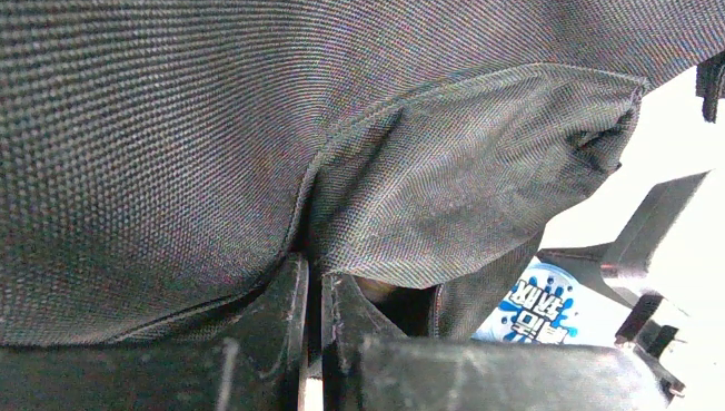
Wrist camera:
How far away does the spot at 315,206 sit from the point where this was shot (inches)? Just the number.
5.4

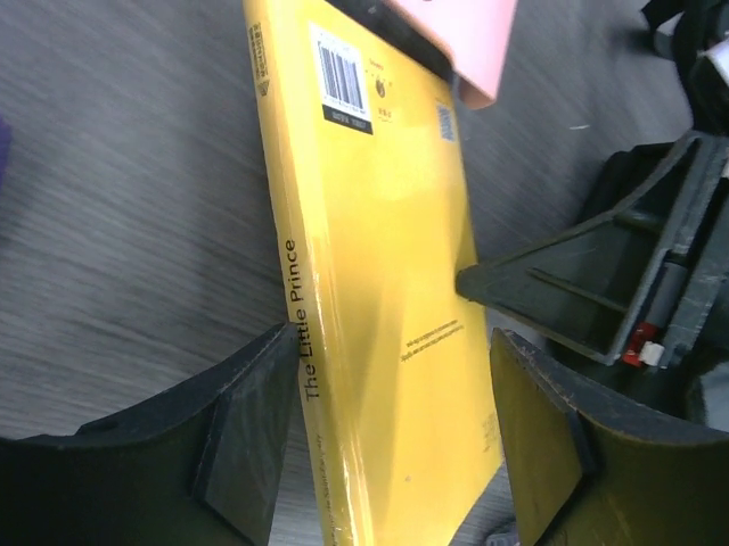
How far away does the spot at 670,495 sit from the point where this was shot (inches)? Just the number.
2.0

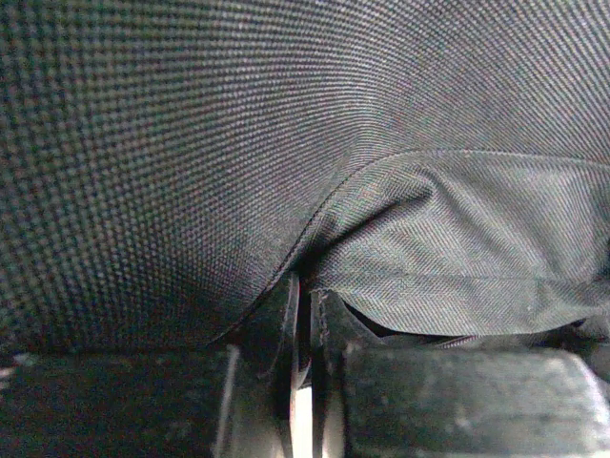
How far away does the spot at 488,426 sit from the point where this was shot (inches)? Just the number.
1.2

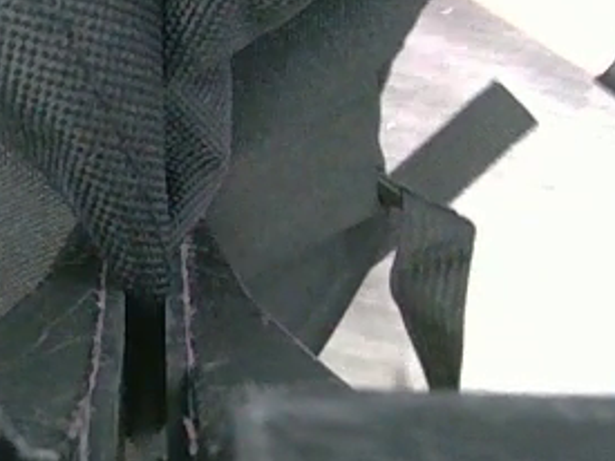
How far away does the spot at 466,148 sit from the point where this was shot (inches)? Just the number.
16.2

